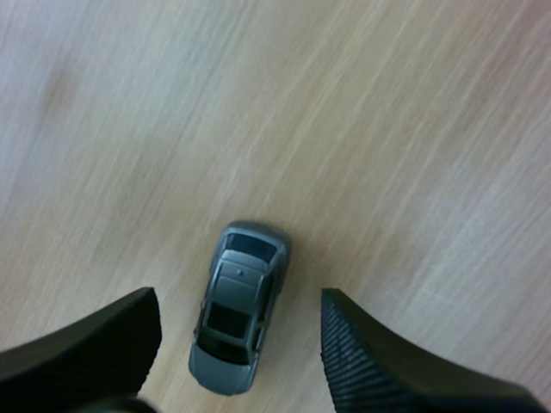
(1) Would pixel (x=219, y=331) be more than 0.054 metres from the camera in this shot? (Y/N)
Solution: Y
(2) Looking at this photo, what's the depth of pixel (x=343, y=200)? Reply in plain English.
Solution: Maybe 0.123 metres.
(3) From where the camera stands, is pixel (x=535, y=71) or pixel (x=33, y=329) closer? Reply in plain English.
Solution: Pixel (x=535, y=71) sits closer.
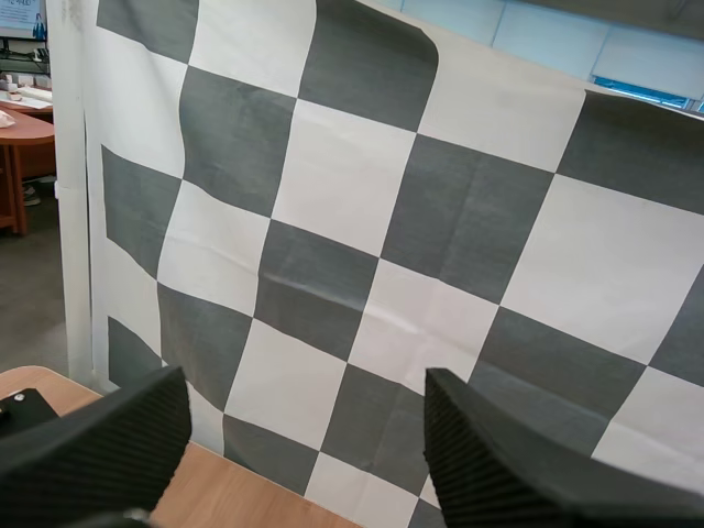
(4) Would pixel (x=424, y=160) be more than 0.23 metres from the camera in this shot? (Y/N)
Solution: Y
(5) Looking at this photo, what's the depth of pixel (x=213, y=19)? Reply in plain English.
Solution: Maybe 0.503 metres.
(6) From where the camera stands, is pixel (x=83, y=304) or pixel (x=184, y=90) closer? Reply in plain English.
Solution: Pixel (x=184, y=90) sits closer.
